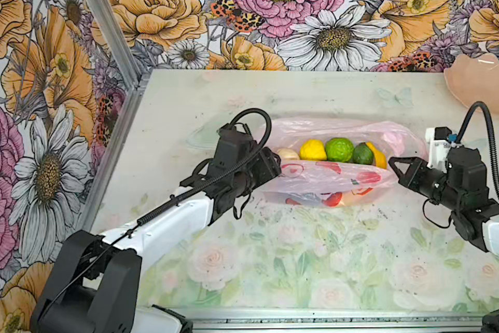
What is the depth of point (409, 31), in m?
1.153
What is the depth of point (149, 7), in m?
1.087
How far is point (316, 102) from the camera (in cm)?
118.4
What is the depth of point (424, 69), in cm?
128.0
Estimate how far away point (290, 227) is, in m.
0.922
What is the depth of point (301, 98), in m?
1.185
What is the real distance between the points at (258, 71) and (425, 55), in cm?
52.9
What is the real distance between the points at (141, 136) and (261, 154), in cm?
47.6
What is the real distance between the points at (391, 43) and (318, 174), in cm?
51.2
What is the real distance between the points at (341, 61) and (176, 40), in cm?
50.7
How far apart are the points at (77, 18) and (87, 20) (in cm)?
3.7
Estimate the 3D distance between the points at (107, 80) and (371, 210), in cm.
81.6
